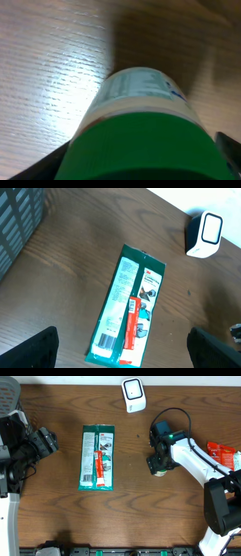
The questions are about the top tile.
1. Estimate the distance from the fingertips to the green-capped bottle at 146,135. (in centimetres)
About 5 cm.
